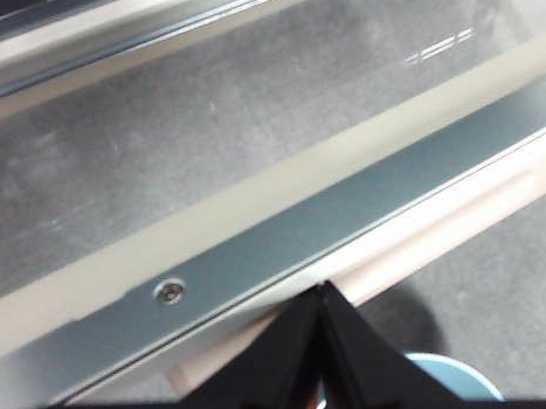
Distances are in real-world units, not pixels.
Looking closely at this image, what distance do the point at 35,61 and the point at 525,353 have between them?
30.5cm

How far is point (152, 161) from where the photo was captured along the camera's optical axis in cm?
18.2

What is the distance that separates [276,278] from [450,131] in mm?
64

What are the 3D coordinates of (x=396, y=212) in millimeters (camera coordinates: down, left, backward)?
(2, -30, -125)

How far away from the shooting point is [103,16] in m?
0.25

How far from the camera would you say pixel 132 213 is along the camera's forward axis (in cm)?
16.4

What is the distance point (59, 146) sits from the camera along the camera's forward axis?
20.3 centimetres

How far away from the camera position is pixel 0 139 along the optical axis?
0.708ft

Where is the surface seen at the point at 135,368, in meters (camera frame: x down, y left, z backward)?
(0.034, 0.028, -0.113)

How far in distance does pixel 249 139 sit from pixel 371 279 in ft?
0.21

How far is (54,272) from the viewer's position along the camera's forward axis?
0.503 feet

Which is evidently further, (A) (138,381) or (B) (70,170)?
(B) (70,170)

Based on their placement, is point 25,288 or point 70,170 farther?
point 70,170

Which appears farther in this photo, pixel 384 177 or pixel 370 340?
pixel 384 177

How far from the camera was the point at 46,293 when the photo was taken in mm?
147

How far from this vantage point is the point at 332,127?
170 mm

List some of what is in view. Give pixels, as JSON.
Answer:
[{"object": "half-lowered glass door", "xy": [241, 131]}]

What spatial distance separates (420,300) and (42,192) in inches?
8.06
